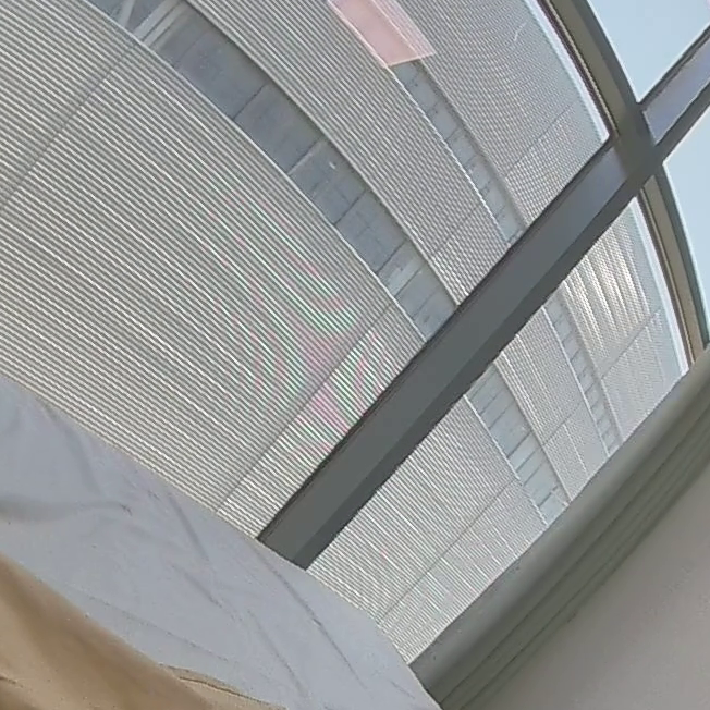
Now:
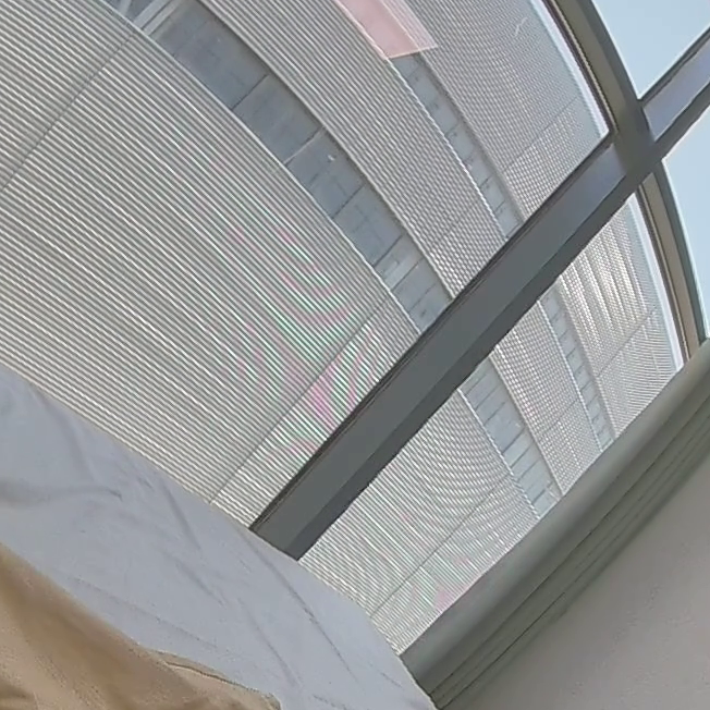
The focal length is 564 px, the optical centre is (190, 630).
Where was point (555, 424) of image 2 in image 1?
[560, 427]
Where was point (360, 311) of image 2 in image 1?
[364, 318]
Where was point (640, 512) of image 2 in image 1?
[648, 515]
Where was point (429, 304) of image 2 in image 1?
[432, 309]
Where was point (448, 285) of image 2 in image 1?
[451, 292]
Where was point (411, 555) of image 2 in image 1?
[419, 562]
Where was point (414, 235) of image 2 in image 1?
[416, 242]
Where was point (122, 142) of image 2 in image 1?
[125, 155]
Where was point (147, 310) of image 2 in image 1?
[153, 323]
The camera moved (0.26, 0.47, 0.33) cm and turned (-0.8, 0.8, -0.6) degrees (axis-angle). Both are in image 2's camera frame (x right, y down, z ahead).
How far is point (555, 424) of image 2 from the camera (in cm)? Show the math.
Same point in image 1: (560, 427)
Lens distortion: too large to triangulate
Depth by eye ≈ 153.9 cm
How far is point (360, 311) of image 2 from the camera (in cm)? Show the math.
Same point in image 1: (364, 318)
Lens distortion: too large to triangulate
Depth by eye ≈ 125.4 cm
